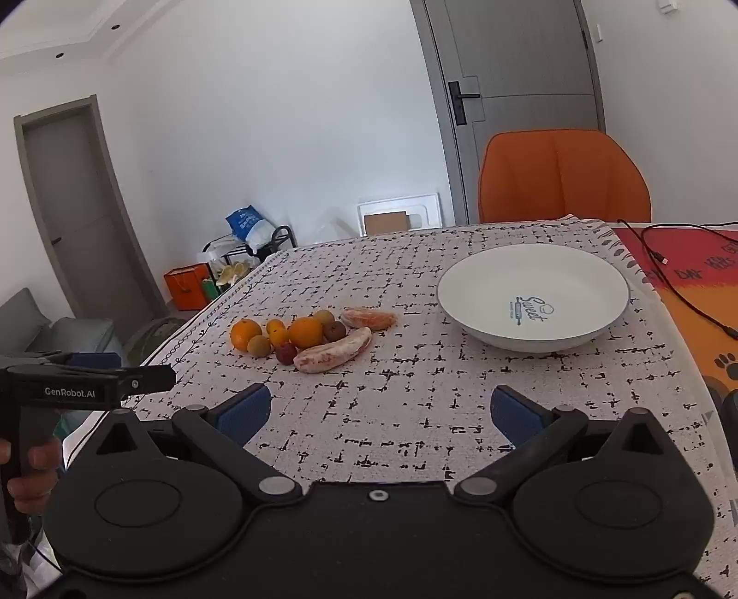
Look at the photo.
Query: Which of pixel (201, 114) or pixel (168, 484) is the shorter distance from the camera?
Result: Pixel (168, 484).
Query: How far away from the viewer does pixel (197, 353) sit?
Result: 1.4 feet.
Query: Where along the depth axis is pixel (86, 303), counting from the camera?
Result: 6.0 feet.
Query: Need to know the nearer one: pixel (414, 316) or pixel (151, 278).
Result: Pixel (414, 316).
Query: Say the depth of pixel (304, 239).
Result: 6.9 feet.
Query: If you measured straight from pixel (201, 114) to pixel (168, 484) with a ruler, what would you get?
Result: 8.1 feet.
